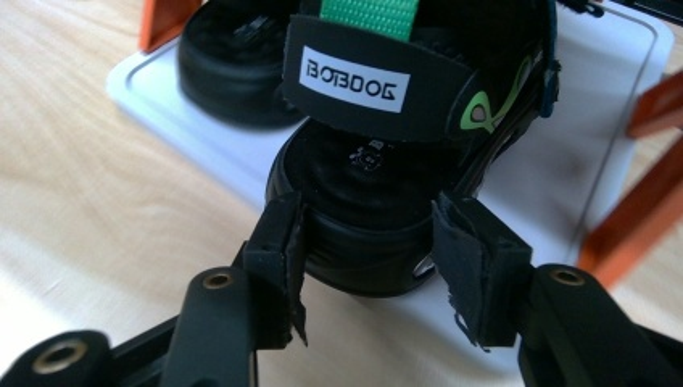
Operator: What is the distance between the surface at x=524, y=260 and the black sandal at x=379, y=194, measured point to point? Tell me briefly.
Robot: Estimated: 1.6 inches.
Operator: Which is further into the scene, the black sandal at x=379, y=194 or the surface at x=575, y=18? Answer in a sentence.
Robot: It's the surface at x=575, y=18.
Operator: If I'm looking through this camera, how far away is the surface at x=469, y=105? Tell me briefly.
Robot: About 4.0 inches.
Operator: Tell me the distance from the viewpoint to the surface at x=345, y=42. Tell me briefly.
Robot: 3.2 inches, roughly.
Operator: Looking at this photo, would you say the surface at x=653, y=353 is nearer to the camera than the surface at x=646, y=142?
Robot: Yes.
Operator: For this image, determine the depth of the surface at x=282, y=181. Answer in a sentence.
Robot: It's roughly 4.1 inches from the lens.
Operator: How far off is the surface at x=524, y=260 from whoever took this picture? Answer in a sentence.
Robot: I'd estimate 2.7 inches.
